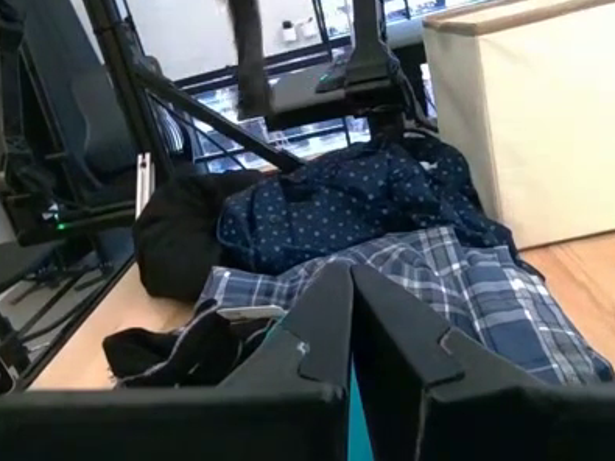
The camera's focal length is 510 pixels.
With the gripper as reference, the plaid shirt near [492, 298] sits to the right.
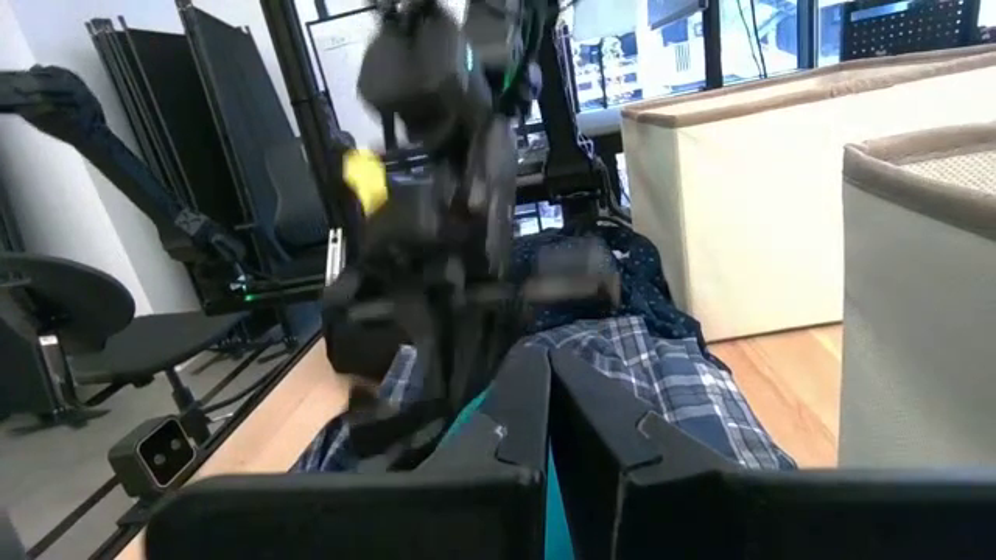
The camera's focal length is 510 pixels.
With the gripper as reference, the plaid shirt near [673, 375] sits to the right.
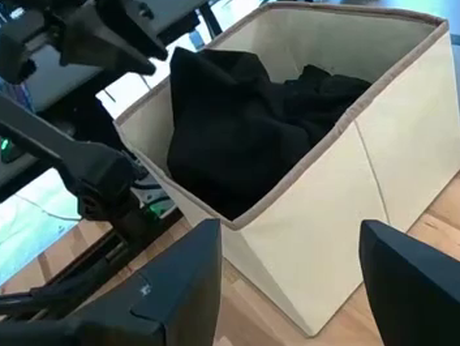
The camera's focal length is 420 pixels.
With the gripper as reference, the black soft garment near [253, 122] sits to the left.
